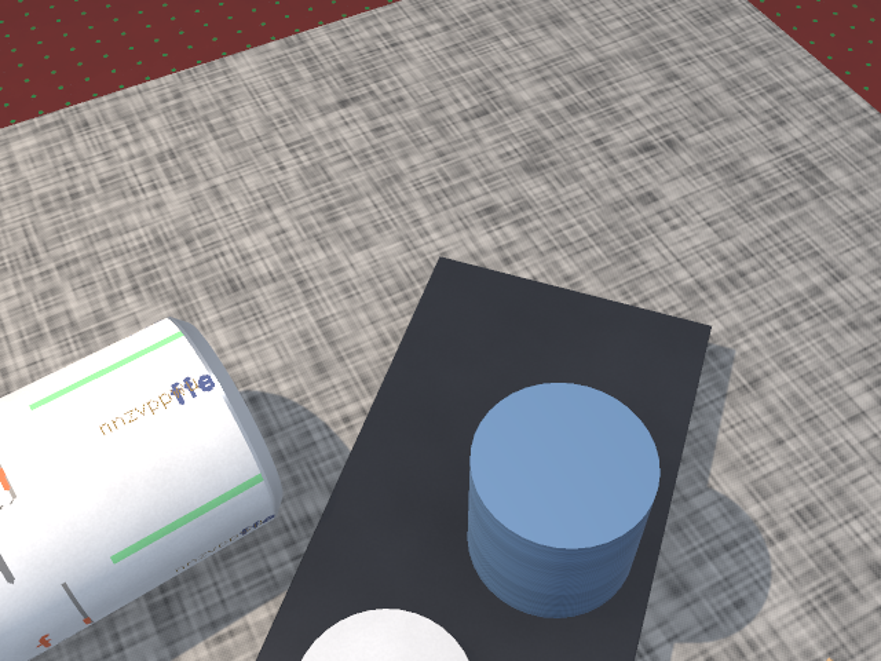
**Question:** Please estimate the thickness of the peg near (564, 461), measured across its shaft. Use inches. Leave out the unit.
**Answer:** 1.9

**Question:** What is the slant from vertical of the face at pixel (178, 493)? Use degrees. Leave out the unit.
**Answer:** 36

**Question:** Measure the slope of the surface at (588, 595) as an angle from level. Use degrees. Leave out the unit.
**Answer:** 90

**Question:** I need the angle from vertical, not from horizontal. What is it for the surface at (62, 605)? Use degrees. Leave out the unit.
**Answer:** 12

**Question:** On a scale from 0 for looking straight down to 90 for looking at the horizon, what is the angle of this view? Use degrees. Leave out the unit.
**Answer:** 37

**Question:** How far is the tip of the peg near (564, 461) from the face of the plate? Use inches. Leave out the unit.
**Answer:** 1.7

